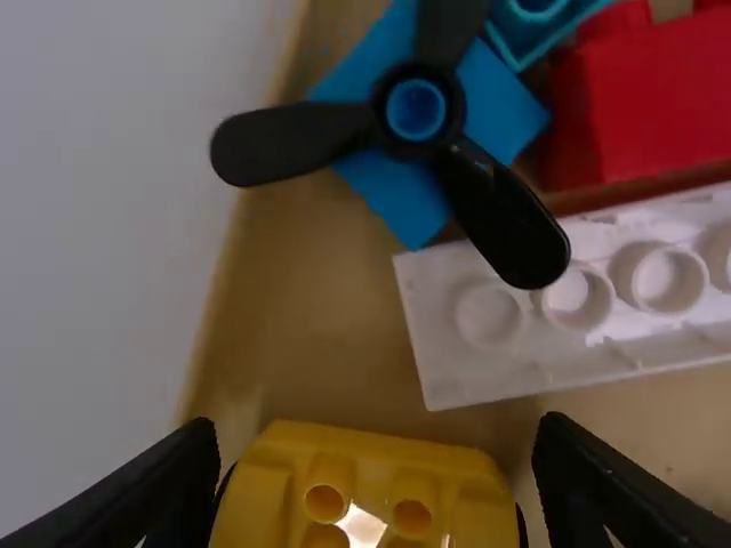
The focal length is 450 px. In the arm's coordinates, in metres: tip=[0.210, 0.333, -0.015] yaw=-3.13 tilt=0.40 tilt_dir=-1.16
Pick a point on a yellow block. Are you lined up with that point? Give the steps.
Yellow block: pixel (370, 492)
Spot straight below the gripper: (377, 440)
Gap right in the image ≈ 0.000 m
Gap up in the image ≈ -0.005 m
Image right, in the arm's axes = (cos(yaw), sin(yaw)) = (cos(-3.13), sin(-3.13)) = (-1.000, -0.012)
Image up, in the arm's axes = (-sin(yaw), cos(yaw)) = (0.012, -1.000)
Move = gap right × image right + gap up × image up = 0.000 × (-1.000, -0.012) + (-0.005) × (0.012, -1.000) = (0.000, 0.005) m
Goal = tip + move = (0.210, 0.333) + (0.000, 0.005) = (0.210, 0.338) m
Distance to move = √(0.000² + 0.005²) = 0.005 m
Lined up (within 0.02 m)? 0.005 < 0.02, so yes
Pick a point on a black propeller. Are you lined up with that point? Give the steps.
Black propeller: pixel (416, 109)
Spot straight below the gripper: (377, 440)
Gap right in the image ≈ 0.010 m
Gap up in the image ≈ 0.063 m
Image right, in the arm's axes = (cos(yaw), sin(yaw)) = (cos(-3.13), sin(-3.13)) = (-1.000, -0.012)
Image up, in the arm's axes = (-sin(yaw), cos(yaw)) = (0.012, -1.000)
Move = gap right × image right + gap up × image up = 0.010 × (-1.000, -0.012) + 0.063 × (0.012, -1.000) = (-0.009, -0.063) m
Goal = tip + move = (0.210, 0.333) + (-0.009, -0.063) = (0.201, 0.270) m
Distance to move = √((-0.009)² + (-0.063)²) = 0.064 m
Lined up (within 0.02 m)? 0.064 ≥ 0.02, so no
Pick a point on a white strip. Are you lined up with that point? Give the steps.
White strip: pixel (571, 303)
Spot straight below the gripper: (377, 440)
Gap right in the image ≈ 0.037 m
Gap up in the image ≈ 0.031 m
Image right, in the arm's axes = (cos(yaw), sin(yaw)) = (cos(-3.13), sin(-3.13)) = (-1.000, -0.012)
Image up, in the arm's axes = (-sin(yaw), cos(yaw)) = (0.012, -1.000)
Move = gap right × image right + gap up × image up = 0.037 × (-1.000, -0.012) + 0.031 × (0.012, -1.000) = (-0.037, -0.031) m
Goal = tip + move = (0.210, 0.333) + (-0.037, -0.031) = (0.173, 0.302) m
Distance to move = √((-0.037)² + (-0.031)²) = 0.048 m
Lined up (within 0.02 m)? 0.048 ≥ 0.02, so no
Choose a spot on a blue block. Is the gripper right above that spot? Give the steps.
Blue block: pixel (388, 194)
Spot straight below the gripper: (377, 440)
Gap right in the image ≈ 0.005 m
Gap up in the image ≈ 0.050 m
Image right, in the arm's axes = (cos(yaw), sin(yaw)) = (cos(-3.13), sin(-3.13)) = (-1.000, -0.012)
Image up, in the arm's axes = (-sin(yaw), cos(yaw)) = (0.012, -1.000)
Move = gap right × image right + gap up × image up = 0.005 × (-1.000, -0.012) + 0.050 × (0.012, -1.000) = (-0.004, -0.050) m
Goal = tip + move = (0.210, 0.333) + (-0.004, -0.050) = (0.206, 0.283) m
Distance to move = √((-0.004)² + (-0.050)²) = 0.050 m
Lined up (within 0.02 m)? 0.050 ≥ 0.02, so no
